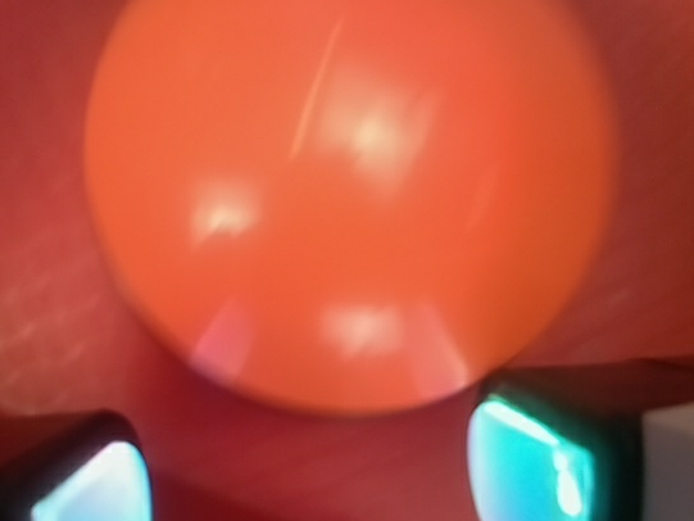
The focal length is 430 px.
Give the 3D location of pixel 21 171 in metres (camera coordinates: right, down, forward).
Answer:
(-0.071, -0.020, 0.084)

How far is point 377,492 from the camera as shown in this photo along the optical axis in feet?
0.296

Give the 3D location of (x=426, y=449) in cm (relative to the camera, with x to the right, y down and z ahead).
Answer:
(1.8, 4.1, 9.2)

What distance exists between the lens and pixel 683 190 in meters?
0.101

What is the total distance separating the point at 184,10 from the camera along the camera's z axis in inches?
3.50

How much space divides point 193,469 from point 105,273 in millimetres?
46

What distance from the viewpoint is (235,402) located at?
8.8cm

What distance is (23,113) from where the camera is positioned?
0.085 metres

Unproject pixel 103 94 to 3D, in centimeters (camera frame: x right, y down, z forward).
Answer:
(-5.2, -3.6, 8.7)

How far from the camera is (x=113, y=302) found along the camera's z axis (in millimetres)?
86

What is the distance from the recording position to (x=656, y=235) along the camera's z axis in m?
0.100

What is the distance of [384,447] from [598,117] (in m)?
0.089

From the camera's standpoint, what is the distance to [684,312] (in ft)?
0.328

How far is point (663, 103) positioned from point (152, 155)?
0.119 m

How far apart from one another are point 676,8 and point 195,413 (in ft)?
0.501

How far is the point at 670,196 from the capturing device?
0.100 meters

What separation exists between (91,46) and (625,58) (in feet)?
0.400

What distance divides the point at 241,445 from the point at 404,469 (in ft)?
0.118
